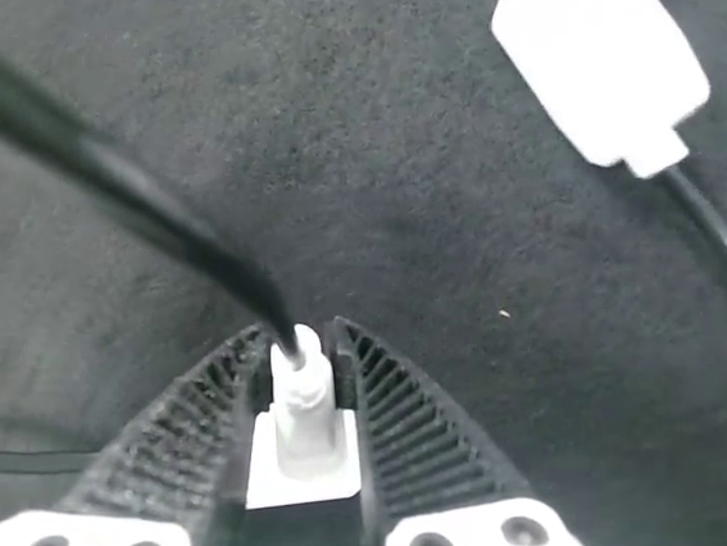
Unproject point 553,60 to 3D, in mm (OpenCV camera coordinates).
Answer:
(44, -49, 137)

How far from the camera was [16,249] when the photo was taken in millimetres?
171

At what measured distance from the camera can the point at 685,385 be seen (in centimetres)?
13.7

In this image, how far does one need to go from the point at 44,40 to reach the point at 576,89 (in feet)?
0.519

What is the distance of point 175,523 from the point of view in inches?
2.99

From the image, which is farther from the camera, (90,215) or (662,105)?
(90,215)

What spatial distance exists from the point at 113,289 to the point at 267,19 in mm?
89

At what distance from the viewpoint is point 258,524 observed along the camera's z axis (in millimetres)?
149

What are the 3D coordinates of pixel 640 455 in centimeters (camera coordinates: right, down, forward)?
(6.3, 4.2, 13.7)

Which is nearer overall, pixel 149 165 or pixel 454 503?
pixel 454 503

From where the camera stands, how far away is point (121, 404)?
0.159 metres

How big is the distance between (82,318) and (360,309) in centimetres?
8.1

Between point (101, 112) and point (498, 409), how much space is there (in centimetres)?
14.1

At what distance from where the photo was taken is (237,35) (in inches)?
6.59

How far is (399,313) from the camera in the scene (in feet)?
0.491

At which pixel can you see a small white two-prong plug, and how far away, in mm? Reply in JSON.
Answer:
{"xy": [309, 430], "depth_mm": 123}

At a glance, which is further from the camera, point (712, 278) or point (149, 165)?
point (149, 165)

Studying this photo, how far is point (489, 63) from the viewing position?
0.154 meters
